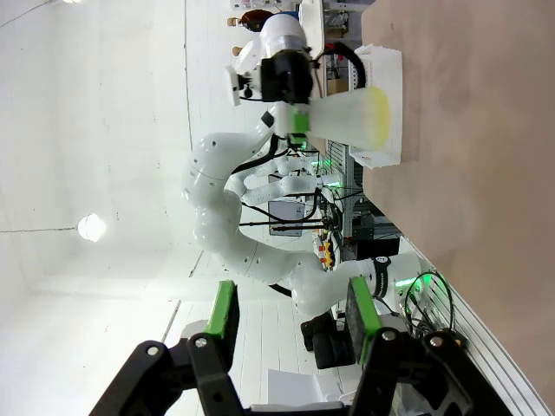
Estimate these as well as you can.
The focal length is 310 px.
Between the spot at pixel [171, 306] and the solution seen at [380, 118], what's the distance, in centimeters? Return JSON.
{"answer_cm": 360.4}
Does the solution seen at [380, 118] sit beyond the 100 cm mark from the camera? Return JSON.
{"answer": false}
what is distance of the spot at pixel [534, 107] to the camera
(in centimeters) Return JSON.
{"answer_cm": 26.4}
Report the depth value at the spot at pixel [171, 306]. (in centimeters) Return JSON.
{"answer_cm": 348.9}
